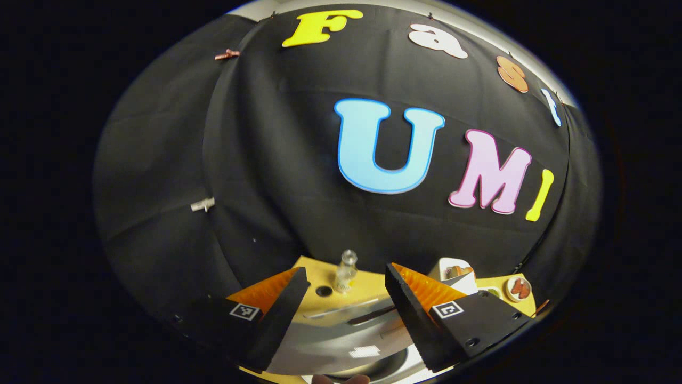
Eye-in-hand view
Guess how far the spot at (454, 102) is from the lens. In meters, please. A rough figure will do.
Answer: Maybe 0.37 meters.
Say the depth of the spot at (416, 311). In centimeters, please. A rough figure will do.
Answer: 7 centimeters from the camera.
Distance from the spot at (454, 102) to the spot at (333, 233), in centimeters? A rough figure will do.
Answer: About 67 centimeters, straight-line.
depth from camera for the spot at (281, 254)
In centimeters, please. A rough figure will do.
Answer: Roughly 72 centimeters.
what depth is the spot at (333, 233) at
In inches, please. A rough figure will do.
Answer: 24 inches.
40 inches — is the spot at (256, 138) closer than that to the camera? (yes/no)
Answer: yes
